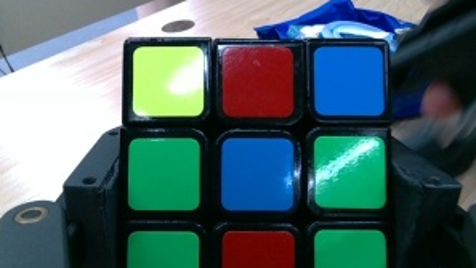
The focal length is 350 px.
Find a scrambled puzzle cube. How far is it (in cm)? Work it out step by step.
Position in the image: (255, 211)
Endpoints: (119, 174), (390, 174)
Apparent size = 390 − 119 = 271 px
Actual size ≈ 6.1 cm
Depth = focal length × actual size ÷ apparent size = 350 × 6.1 ÷ 271 = 7.9 cm
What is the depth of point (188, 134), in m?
0.079
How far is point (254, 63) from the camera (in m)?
0.079
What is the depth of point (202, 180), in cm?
7.8
